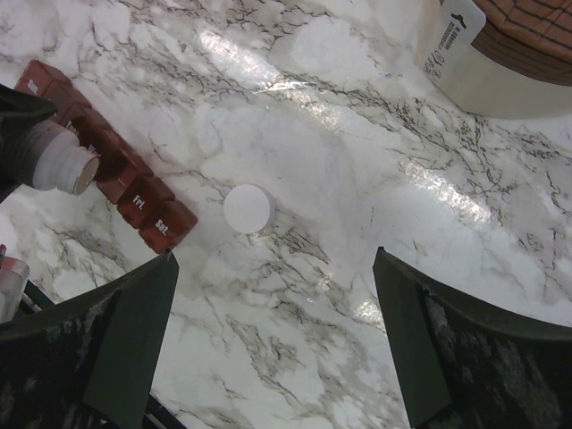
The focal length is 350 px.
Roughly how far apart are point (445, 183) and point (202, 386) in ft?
0.86

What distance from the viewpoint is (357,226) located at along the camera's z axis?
10.29 inches

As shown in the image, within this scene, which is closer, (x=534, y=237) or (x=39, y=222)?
(x=534, y=237)

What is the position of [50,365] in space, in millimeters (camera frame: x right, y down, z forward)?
(-49, 30, 71)

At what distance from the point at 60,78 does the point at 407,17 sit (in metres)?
0.29

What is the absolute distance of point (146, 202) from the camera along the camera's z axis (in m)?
0.28

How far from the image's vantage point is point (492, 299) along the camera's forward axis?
0.24 m

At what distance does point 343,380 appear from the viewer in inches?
10.83

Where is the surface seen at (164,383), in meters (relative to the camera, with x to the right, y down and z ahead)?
(-0.113, 0.154, 0.319)

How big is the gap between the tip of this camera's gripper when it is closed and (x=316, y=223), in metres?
0.12

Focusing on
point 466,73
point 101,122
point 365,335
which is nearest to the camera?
point 466,73

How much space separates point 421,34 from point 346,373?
252 millimetres

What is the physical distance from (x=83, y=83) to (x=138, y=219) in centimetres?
14.0

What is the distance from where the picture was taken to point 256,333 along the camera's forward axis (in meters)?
0.29

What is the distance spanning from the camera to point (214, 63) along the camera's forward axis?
0.28 m

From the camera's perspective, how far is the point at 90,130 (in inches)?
11.27

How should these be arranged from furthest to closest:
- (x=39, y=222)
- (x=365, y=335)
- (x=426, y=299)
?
(x=39, y=222) > (x=365, y=335) > (x=426, y=299)

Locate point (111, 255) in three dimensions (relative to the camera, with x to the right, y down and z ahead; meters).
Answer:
(-0.163, 0.036, 0.321)

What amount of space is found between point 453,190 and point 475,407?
0.20 meters

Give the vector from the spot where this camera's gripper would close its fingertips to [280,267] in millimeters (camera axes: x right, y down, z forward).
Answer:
(-1, 21, 131)

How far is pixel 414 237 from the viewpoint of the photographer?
0.25m

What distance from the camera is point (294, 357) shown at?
284mm

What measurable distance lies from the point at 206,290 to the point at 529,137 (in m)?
0.27

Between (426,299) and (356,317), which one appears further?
(356,317)

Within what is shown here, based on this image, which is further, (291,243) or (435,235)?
(291,243)

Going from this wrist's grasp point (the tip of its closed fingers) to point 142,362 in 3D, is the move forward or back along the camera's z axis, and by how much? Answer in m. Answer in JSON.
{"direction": "back", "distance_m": 0.035}

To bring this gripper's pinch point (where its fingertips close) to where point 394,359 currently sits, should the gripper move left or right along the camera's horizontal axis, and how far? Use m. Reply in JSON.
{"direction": "right", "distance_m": 0.044}
